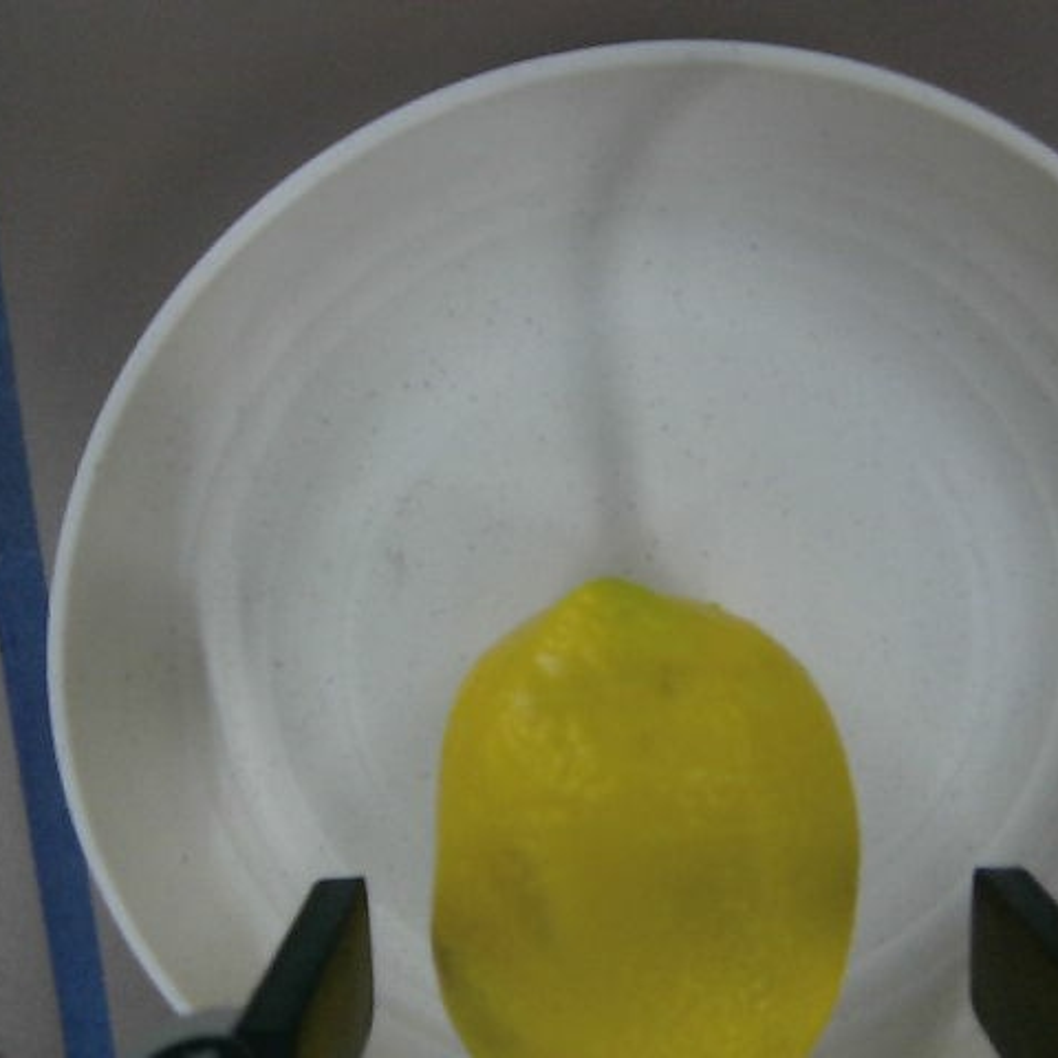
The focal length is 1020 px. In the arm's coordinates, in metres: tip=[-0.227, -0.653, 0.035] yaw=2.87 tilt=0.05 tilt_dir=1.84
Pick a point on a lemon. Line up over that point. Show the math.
Lemon: at (644, 893)
Spot straight below the gripper: (664, 900)
Gap right in the image: about -0.004 m
Gap up in the image: about 0.014 m
Image right, in the arm's axes = (cos(yaw), sin(yaw)) = (cos(2.87), sin(2.87)) = (-0.963, 0.268)
Image up, in the arm's axes = (-sin(yaw), cos(yaw)) = (-0.268, -0.963)
Move = gap right * image right + gap up * image up = -0.004 * (-0.963, 0.268) + 0.014 * (-0.268, -0.963) = (0.000, -0.015) m
New position = tip + move = (-0.227, -0.653) + (0.000, -0.015) = (-0.227, -0.668) m
Distance to move = sqrt(0.000^2 + (-0.015)^2) = 0.015 m
Lined up already (within 0.02 m)? 0.015 < 0.02, so yes
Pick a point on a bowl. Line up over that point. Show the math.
Bowl: at (752, 329)
Spot straight below the gripper: (664, 900)
Gap right in the image: about 0.019 m
Gap up in the image: about 0.089 m
Image right, in the arm's axes = (cos(yaw), sin(yaw)) = (cos(2.87), sin(2.87)) = (-0.963, 0.268)
Image up, in the arm's axes = (-sin(yaw), cos(yaw)) = (-0.268, -0.963)
Move = gap right * image right + gap up * image up = 0.019 * (-0.963, 0.268) + 0.089 * (-0.268, -0.963) = (-0.042, -0.081) m
New position = tip + move = (-0.227, -0.653) + (-0.042, -0.081) = (-0.269, -0.734) m
Distance to move = sqrt((-0.042)^2 + (-0.081)^2) = 0.091 m
Lined up already (within 0.02 m)? 0.091 >= 0.02, so no
